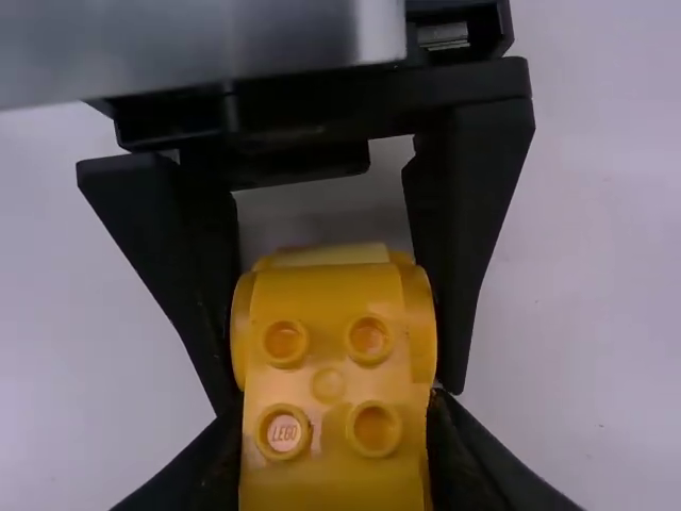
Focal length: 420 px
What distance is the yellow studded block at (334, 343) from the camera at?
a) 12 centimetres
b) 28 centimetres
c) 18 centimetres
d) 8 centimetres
d)
